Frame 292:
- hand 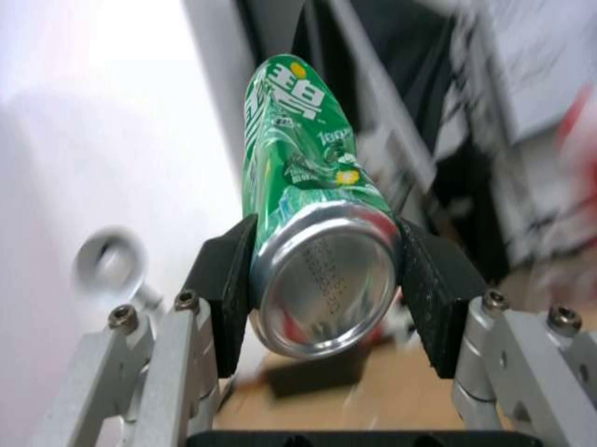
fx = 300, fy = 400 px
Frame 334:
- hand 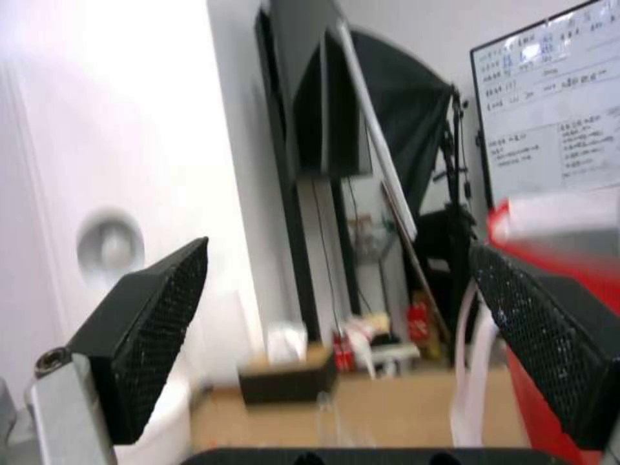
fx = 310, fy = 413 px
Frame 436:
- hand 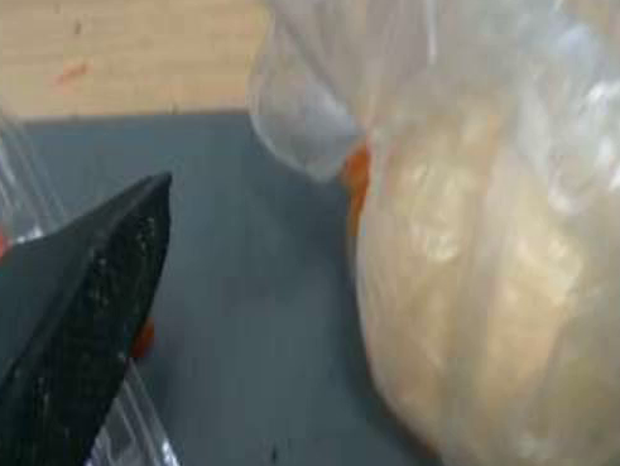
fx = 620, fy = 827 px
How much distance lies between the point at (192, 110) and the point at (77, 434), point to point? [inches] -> about 6.2 in
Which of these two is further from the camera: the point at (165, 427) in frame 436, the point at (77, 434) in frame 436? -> the point at (165, 427) in frame 436
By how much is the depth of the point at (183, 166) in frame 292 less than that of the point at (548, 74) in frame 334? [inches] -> 44.3 in
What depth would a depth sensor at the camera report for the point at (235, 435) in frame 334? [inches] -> about 27.7 in
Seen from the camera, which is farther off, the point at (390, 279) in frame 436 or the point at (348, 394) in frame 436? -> the point at (348, 394) in frame 436
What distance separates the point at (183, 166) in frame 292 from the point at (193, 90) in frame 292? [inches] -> about 6.3 in
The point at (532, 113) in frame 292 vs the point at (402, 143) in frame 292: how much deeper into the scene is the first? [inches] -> about 31.7 in
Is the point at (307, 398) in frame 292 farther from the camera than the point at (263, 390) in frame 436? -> yep
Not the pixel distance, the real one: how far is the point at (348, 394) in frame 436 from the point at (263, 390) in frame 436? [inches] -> about 0.8 in
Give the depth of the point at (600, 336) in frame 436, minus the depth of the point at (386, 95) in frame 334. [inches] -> -43.8 in
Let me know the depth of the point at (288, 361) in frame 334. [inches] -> about 30.2 in
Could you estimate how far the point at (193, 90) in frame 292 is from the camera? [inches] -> about 30.7 in
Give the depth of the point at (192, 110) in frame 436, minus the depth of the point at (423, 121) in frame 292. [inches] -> -33.3 in
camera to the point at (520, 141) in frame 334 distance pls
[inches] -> about 81.0 in
